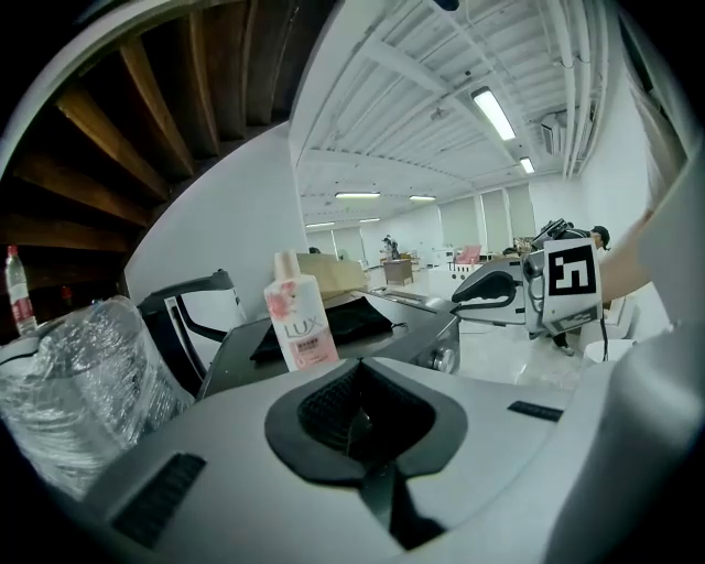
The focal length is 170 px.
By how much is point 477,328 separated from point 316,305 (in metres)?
2.584

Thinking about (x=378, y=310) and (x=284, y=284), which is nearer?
(x=284, y=284)

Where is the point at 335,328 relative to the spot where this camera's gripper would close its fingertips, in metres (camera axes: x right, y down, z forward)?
(-0.058, 0.077, 0.319)

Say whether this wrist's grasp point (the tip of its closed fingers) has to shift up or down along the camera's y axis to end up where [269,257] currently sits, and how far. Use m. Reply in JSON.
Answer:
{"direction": "up", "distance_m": 0.258}

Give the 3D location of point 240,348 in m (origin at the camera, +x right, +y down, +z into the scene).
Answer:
(-0.325, 0.198, 0.403)

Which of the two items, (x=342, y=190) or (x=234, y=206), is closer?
(x=234, y=206)

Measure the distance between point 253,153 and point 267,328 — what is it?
62.38 inches

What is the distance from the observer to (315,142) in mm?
1855

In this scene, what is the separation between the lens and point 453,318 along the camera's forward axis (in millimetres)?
354

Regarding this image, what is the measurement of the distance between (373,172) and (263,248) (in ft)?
9.213

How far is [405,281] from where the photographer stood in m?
4.821

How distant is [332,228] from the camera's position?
5.171 meters

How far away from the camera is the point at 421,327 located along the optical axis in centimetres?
35.3

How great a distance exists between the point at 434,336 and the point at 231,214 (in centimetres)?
161.9

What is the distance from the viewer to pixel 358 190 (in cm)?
379.3

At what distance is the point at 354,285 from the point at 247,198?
1200 mm

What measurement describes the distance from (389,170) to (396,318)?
136.01 inches

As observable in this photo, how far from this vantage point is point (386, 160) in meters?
2.654

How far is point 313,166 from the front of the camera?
8.069 ft

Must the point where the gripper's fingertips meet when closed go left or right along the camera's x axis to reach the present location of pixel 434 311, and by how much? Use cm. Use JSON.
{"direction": "right", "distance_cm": 21.0}

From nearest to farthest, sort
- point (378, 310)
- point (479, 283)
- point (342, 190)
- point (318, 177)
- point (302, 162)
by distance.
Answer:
1. point (479, 283)
2. point (378, 310)
3. point (302, 162)
4. point (318, 177)
5. point (342, 190)

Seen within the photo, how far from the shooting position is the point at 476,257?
3.976m

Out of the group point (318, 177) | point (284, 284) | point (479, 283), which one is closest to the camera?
point (284, 284)

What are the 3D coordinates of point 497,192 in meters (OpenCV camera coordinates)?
(4.325, -2.652, 3.760)

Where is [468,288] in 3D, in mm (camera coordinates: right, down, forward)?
(178, 13, 229)

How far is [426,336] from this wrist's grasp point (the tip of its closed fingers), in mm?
257
